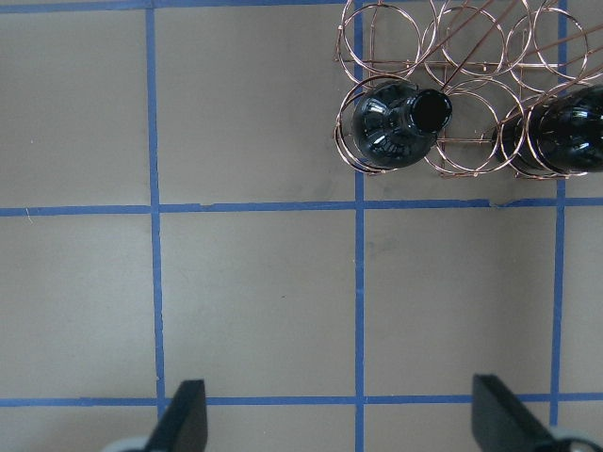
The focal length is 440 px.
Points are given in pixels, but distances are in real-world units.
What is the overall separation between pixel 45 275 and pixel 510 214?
1.854 feet

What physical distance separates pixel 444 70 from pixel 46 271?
0.534m

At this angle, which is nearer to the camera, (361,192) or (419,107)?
(419,107)

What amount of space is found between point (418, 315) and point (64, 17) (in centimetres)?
54.9

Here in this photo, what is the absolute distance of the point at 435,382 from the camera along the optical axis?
53.5 centimetres

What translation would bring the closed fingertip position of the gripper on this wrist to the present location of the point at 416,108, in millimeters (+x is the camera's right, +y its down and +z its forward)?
(57, -129, 105)

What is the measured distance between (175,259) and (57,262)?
146 millimetres

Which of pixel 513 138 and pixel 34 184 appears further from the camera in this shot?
pixel 34 184

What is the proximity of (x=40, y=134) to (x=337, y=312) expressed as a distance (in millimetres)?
415

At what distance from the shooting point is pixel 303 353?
0.535 metres

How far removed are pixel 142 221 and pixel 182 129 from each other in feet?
0.395

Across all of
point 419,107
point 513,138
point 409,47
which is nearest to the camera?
point 419,107

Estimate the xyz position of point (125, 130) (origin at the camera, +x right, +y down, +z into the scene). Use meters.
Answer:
(-0.211, -0.114, 0.520)

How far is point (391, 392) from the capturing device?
21.13 inches

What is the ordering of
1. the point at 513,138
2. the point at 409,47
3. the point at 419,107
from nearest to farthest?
the point at 419,107, the point at 513,138, the point at 409,47

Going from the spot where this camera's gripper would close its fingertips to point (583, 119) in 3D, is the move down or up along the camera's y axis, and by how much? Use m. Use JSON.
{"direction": "up", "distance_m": 0.145}

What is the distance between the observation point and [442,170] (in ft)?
1.543

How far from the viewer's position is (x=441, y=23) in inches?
19.96

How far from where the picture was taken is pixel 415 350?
53.3 centimetres

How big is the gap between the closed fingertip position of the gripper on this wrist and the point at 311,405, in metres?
0.413

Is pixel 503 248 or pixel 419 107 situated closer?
pixel 419 107

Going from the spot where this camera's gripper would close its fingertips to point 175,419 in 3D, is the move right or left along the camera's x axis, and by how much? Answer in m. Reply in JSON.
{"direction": "left", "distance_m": 0.046}

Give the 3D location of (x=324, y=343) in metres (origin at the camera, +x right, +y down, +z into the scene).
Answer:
(0.026, 0.143, 0.534)

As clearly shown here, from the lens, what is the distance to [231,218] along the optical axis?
52.5 centimetres

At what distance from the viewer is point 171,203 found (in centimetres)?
52.5

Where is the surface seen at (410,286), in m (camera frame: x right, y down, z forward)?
(0.128, 0.073, 0.528)

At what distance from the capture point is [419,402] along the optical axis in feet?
1.762
